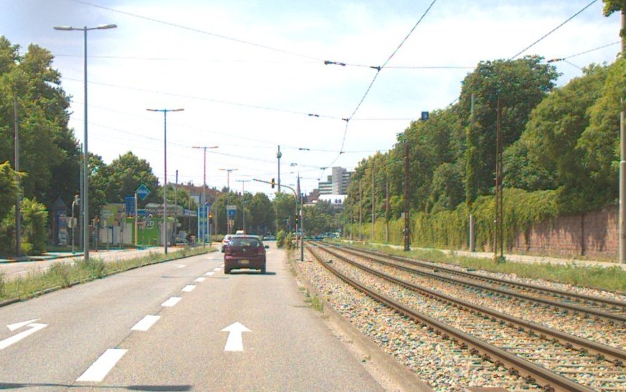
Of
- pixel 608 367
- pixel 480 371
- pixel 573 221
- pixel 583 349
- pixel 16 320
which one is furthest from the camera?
pixel 573 221

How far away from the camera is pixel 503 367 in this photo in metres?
11.5

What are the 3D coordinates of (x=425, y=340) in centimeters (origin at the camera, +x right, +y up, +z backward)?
(152, -187, -1486)

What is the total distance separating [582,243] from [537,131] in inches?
218

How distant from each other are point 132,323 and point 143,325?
7.2 inches

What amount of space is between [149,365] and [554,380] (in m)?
4.65

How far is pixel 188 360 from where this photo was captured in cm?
1285

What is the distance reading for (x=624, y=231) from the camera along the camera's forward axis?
43.9m

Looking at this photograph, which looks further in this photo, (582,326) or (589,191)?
(589,191)

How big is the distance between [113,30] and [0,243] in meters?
35.7

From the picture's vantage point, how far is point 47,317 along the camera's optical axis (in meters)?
19.1

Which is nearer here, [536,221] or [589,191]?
[589,191]

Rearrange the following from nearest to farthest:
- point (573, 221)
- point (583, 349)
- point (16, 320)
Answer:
point (583, 349), point (16, 320), point (573, 221)

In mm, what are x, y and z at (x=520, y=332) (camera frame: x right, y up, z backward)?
(3196, -2002, -16971)

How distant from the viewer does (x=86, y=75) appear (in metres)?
39.8

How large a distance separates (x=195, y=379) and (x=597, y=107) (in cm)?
3912

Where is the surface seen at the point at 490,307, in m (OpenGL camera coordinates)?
(3.63, -2.19, -22.58)

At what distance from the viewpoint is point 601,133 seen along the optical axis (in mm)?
46096

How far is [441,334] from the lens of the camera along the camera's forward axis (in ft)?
51.4

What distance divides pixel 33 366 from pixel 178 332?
4.98 meters

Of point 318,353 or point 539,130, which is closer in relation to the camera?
point 318,353

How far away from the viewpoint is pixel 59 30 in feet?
131

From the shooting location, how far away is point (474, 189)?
250 feet
